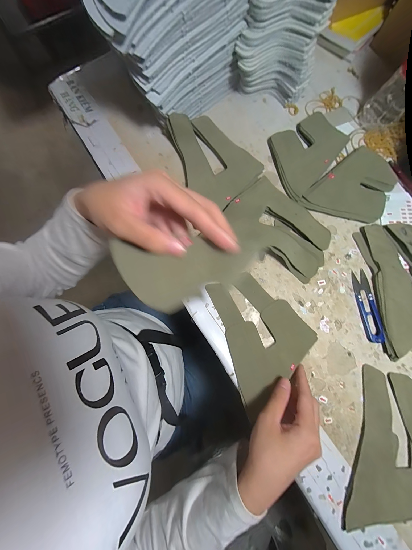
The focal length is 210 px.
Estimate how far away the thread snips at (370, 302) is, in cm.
30.6
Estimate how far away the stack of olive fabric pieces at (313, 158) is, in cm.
35.1
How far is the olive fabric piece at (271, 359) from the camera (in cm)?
30.0
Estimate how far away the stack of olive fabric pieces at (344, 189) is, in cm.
33.2
